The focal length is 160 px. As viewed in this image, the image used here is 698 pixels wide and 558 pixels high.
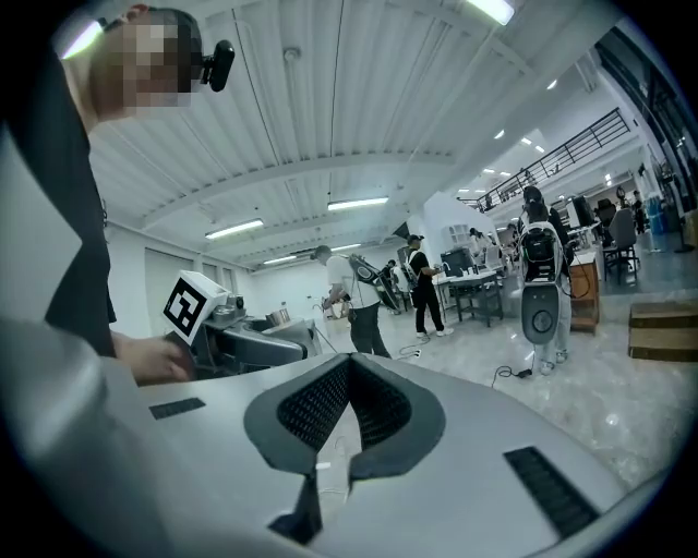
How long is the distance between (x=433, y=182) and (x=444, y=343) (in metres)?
3.091

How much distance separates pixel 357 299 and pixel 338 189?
7.464 ft

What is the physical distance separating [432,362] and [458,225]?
465.6cm

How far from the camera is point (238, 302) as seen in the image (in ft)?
0.666

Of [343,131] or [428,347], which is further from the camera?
[428,347]

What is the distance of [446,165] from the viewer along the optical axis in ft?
7.515

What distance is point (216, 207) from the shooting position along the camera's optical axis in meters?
2.330

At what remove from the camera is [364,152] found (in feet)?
6.792

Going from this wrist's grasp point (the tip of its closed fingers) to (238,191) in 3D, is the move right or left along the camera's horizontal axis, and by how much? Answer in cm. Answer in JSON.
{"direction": "left", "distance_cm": 156.0}

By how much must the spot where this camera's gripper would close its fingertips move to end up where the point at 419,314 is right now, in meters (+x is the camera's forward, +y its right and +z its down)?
(2.427, 1.169, 0.642)

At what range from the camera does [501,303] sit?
6.591 ft

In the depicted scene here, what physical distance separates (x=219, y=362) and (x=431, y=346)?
253.7cm

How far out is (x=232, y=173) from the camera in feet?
5.863

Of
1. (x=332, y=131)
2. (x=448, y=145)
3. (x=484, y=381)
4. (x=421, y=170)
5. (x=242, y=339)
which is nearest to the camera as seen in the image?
(x=242, y=339)

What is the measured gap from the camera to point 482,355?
4.599 feet

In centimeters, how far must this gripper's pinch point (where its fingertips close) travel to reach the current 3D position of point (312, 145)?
239.0

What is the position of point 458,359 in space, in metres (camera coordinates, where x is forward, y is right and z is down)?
(1.537, 1.249, 0.990)

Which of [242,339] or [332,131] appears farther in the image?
[332,131]

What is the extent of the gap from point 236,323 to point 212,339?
0.038 m

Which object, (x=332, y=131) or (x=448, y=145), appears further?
(x=448, y=145)

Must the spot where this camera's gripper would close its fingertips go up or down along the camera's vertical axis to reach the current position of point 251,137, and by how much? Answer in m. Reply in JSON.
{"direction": "up", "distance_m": 1.559}

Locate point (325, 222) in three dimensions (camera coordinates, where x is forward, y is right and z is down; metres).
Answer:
(3.968, -0.574, -1.230)

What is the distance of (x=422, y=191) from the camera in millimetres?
3377

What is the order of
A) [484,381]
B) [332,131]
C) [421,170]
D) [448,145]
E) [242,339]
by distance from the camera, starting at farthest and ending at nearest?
[421,170], [448,145], [332,131], [484,381], [242,339]

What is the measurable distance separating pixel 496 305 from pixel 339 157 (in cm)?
339.2

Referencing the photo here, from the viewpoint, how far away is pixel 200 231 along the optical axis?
2810 mm

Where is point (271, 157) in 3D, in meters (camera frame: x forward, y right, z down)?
(1.767, -1.009, -1.495)
